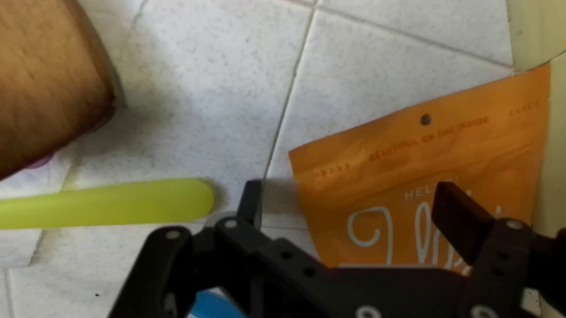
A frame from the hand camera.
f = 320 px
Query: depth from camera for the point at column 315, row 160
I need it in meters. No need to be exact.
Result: 0.15
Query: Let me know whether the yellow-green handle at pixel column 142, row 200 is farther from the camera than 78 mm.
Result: yep
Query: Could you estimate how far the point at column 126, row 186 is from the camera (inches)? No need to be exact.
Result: 6
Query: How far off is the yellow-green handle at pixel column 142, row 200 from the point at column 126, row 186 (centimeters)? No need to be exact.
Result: 1
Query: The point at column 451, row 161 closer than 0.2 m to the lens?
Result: yep
